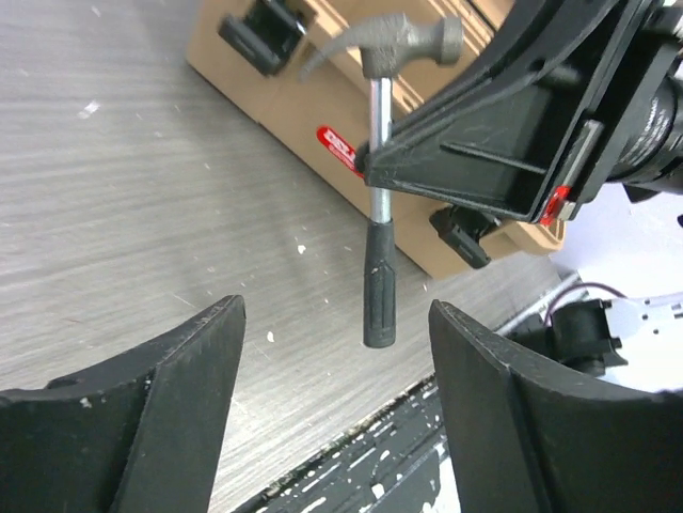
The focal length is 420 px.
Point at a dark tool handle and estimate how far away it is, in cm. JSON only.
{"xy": [380, 248], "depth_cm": 20.6}
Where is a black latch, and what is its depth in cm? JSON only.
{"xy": [267, 36], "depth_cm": 34.8}
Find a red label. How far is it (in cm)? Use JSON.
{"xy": [331, 139], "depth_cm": 44.9}
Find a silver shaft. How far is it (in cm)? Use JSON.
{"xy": [380, 88], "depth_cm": 16.7}
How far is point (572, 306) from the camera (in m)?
0.51
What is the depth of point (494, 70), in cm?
18.4
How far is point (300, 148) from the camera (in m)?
0.48
